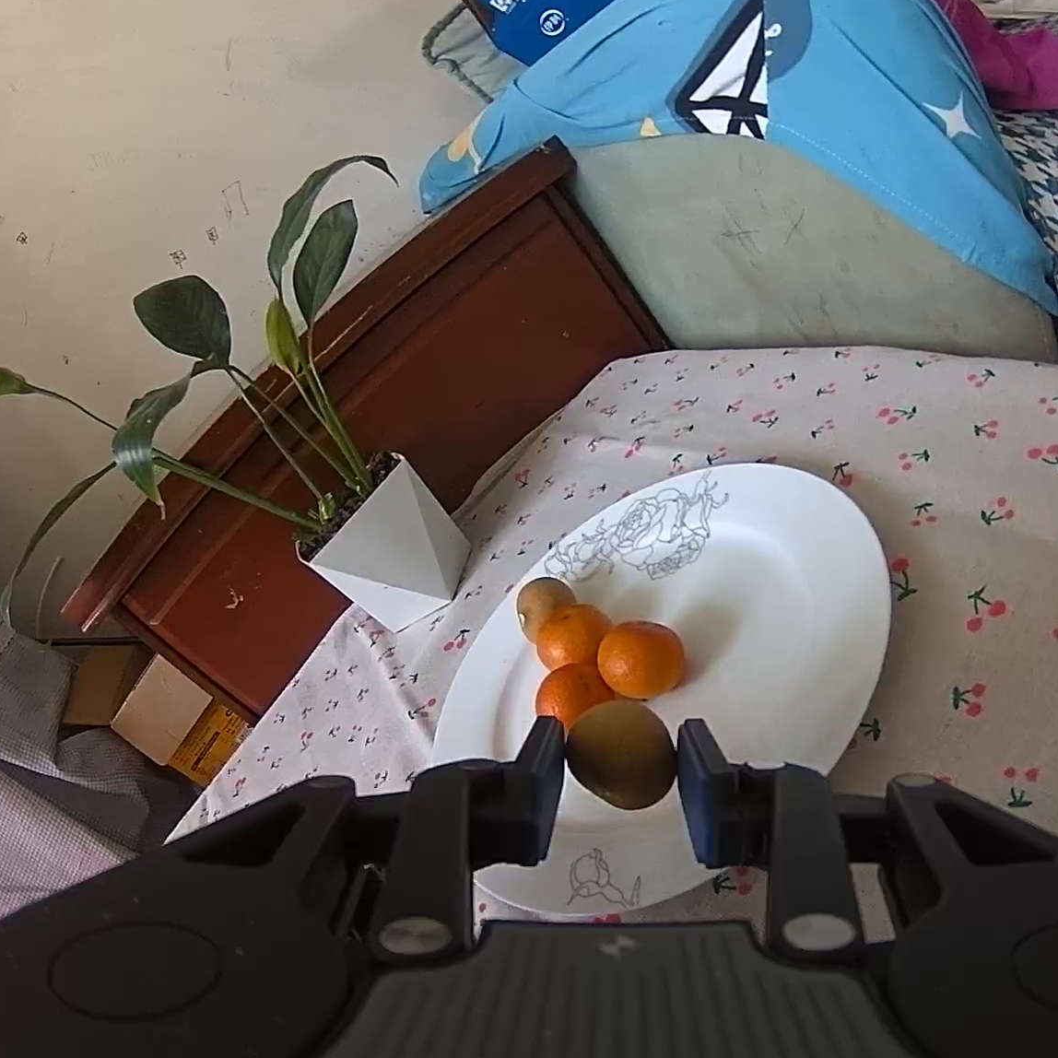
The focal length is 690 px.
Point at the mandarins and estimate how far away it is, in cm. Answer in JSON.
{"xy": [639, 659], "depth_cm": 23.7}
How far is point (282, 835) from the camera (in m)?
0.076
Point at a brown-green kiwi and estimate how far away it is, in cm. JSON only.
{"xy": [623, 753], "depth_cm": 13.4}
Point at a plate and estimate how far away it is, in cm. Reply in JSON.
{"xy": [791, 588], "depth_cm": 24.5}
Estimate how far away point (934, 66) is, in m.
0.218
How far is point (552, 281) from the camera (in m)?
0.483
